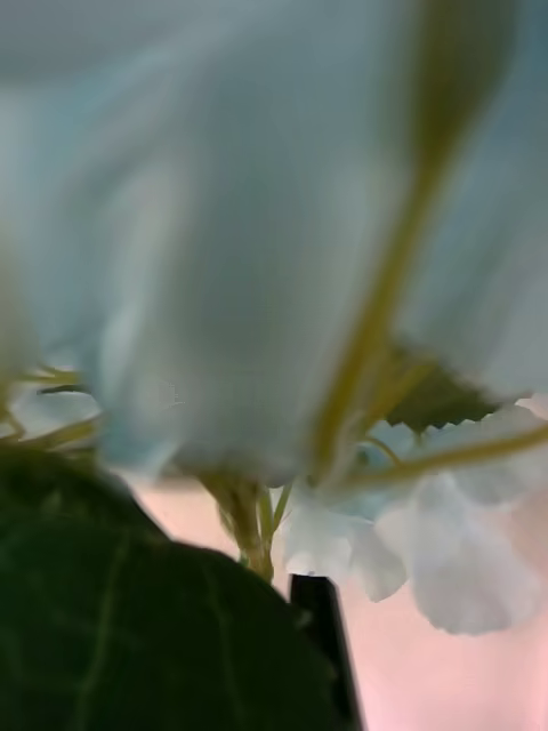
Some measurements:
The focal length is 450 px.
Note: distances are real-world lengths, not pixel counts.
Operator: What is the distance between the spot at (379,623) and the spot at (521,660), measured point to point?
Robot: 1.9 inches
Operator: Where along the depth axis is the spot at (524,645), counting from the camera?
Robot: 6.1 inches
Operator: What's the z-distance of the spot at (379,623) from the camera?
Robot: 6.6 inches
